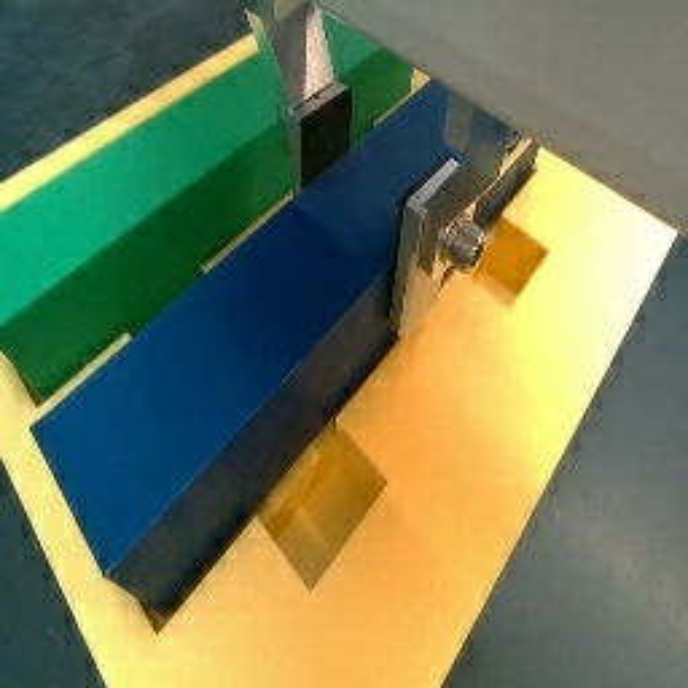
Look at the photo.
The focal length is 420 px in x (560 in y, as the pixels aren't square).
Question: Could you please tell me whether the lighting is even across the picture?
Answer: No, the lighting is uneven, with a bright glare toward the right side and darker areas elsewhere.

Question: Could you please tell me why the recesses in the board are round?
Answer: They're actually angular, not round.

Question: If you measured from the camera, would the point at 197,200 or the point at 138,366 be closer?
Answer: The point at 138,366.

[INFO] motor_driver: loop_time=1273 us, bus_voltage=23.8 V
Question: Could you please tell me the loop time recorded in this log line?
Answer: The recorded loop time is 1273 us.

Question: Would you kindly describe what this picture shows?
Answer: A gripper with metal fingers is positioned around a blue bar that sits beside a green bar in a yellow board with cut-out recesses, on a dark surface.

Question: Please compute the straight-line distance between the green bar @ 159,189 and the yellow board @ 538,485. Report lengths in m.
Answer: 0.144 meters.

